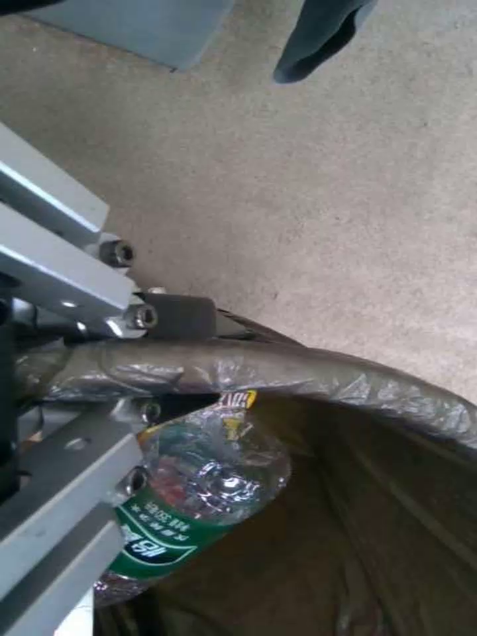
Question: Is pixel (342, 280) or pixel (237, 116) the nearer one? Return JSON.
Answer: {"value": "pixel (237, 116)"}

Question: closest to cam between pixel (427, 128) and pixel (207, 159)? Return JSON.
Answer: {"value": "pixel (207, 159)"}

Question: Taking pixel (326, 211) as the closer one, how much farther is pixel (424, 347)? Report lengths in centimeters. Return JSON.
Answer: {"value_cm": 7.8}

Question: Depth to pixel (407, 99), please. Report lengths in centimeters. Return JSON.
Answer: {"value_cm": 42.5}

